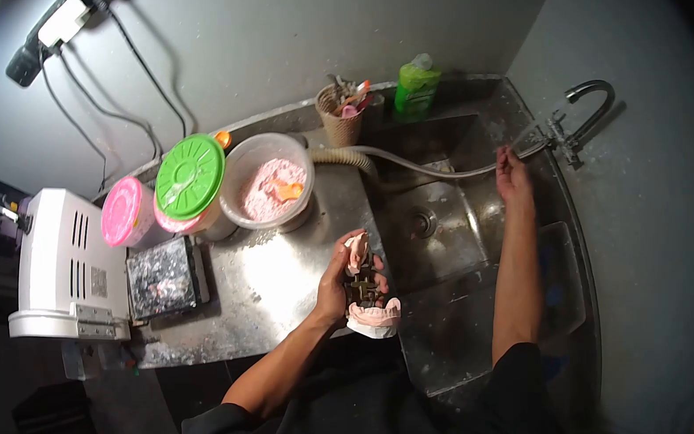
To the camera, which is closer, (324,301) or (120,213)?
(324,301)

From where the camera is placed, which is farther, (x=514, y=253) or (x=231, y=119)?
(x=231, y=119)

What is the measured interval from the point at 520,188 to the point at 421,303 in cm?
31.2

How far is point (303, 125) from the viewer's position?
63.1 centimetres

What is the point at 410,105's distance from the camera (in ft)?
1.97

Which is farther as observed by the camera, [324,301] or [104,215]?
[104,215]

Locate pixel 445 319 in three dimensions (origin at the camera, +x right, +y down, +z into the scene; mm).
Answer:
(216, 216, 530)

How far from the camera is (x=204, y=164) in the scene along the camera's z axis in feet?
1.42

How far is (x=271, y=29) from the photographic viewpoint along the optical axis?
0.37 metres

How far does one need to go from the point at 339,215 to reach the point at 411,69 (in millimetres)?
363

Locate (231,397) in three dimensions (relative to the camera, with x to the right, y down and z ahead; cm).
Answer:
(-17.3, 27.1, 31.5)

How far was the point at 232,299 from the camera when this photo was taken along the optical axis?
55.2 cm

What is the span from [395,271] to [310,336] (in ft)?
1.67

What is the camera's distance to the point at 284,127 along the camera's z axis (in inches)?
23.89

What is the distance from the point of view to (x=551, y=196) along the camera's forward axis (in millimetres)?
533

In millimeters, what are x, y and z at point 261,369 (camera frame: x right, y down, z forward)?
(-125, 224, 340)

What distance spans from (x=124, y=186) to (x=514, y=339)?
0.81 metres

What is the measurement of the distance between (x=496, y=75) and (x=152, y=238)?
1028 mm

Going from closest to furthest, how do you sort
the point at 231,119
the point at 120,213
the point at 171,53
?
the point at 171,53 < the point at 120,213 < the point at 231,119

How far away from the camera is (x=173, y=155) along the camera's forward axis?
451mm

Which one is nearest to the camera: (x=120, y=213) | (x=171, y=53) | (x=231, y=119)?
(x=171, y=53)

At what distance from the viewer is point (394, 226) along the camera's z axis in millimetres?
890

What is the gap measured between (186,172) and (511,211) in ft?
1.98
